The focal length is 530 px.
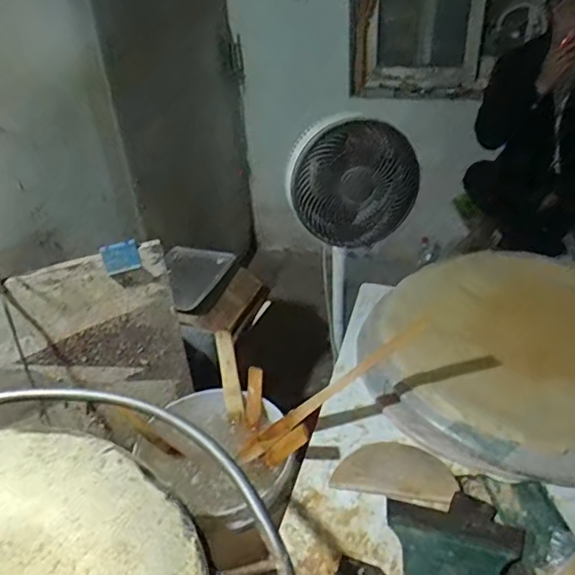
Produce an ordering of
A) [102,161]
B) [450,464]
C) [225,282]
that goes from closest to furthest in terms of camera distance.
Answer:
1. [450,464]
2. [102,161]
3. [225,282]

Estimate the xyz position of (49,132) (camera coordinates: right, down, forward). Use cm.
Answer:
(-63.9, -41.6, 143.0)

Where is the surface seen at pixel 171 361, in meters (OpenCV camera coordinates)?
(-0.256, 0.163, 1.176)

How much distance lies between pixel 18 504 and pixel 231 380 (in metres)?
0.462

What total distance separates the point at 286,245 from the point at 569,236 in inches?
55.92

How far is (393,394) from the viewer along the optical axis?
103.5 centimetres

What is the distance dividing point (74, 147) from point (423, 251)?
1.736m

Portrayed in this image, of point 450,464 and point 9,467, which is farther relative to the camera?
point 450,464

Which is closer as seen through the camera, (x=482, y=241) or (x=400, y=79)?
(x=400, y=79)

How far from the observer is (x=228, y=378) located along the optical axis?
1.068 m

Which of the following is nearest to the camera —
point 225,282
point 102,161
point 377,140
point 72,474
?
point 72,474

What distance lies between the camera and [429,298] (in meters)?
1.275

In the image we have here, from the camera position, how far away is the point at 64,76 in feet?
4.568

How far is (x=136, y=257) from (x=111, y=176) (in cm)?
64.7

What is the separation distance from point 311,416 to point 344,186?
525 millimetres

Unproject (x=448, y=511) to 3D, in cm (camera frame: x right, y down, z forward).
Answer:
(25.5, 35.5, 84.3)

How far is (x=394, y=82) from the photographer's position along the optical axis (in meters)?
2.403

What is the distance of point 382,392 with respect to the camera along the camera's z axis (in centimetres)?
104.1

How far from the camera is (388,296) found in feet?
4.107

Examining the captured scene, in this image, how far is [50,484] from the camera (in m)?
0.693

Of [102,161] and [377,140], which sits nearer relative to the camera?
[377,140]

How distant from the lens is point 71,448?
2.437ft

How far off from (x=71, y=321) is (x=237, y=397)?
355mm
